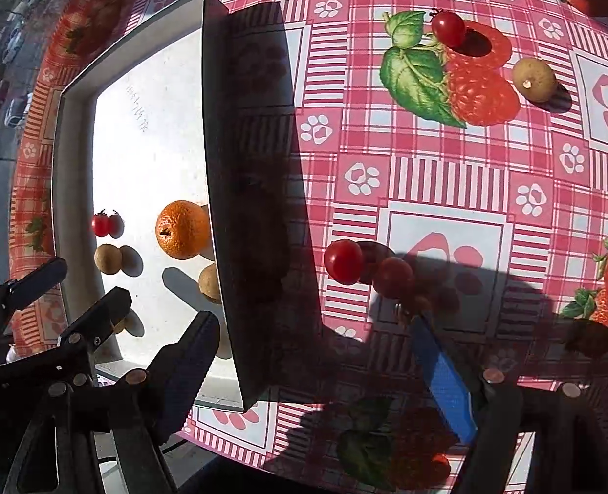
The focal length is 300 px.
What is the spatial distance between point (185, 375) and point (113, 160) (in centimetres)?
22.5

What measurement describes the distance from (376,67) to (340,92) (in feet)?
0.088

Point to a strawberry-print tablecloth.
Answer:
(444, 177)

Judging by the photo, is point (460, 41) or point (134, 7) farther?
point (134, 7)

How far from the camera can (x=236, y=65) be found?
180 millimetres

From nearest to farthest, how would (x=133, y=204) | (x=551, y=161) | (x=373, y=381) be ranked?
(x=551, y=161), (x=373, y=381), (x=133, y=204)

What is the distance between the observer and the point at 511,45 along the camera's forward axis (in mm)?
119

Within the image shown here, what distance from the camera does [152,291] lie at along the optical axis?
215mm

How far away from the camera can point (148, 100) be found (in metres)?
0.204

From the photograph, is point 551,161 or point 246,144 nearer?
point 551,161

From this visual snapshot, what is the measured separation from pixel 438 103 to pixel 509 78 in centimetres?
5.1

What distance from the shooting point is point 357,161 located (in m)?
0.160

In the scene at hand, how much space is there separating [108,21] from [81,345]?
37.1 centimetres

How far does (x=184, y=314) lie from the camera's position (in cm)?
20.5

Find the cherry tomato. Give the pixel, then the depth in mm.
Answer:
[343, 261], 149 mm

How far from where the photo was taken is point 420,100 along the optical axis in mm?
144

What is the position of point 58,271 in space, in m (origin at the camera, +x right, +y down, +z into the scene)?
(-0.179, 0.020, 0.165)

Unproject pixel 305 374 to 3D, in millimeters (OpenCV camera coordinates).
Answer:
(0, 81, 181)

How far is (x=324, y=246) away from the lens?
17.0cm
